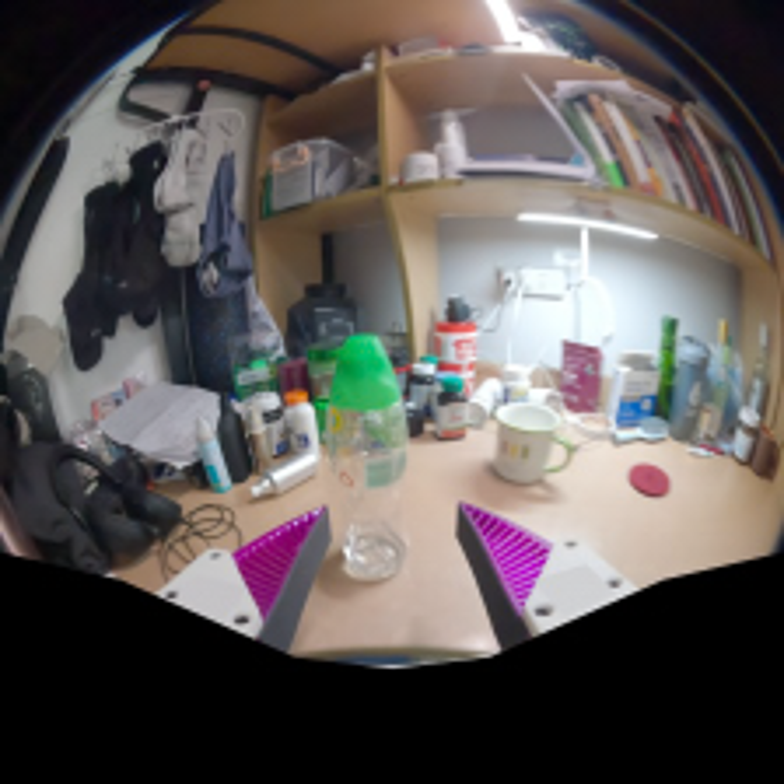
In a depth map where nearer surfaces are rendered brighter, which of the red lid or the green cap at <365, 376> would appear brighter?
1: the green cap
2: the red lid
1
Assuming identical actual sizes, which would cover more pixels: the red lid or the green cap at <365, 376>?
1: the red lid
2: the green cap
2
Suppose a pointer is wrongly resting on the white mug instead of the green cap at <365, 376>. To fix it, should it slide left or right in the picture?
1: left
2: right
1
In image pixel coordinates, with x growing rightward, does the green cap at <365, 376> have a larger x value than the white mug?
1: no
2: yes
1
To move the red lid farther from the middle of the picture, which way would it have to go, right or left?
1: right
2: left
1
If the camera were level and pointing due north, would the red lid be toward the east or west?
1: east
2: west
1
